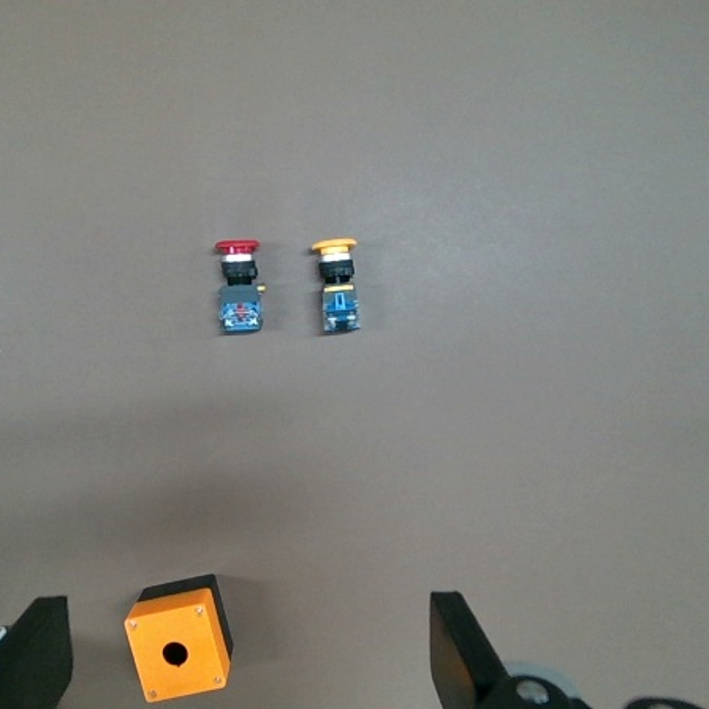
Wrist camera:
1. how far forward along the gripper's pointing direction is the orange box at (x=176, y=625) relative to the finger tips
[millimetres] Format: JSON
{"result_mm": 333}
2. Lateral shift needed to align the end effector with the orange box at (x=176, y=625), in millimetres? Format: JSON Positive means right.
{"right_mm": -82}
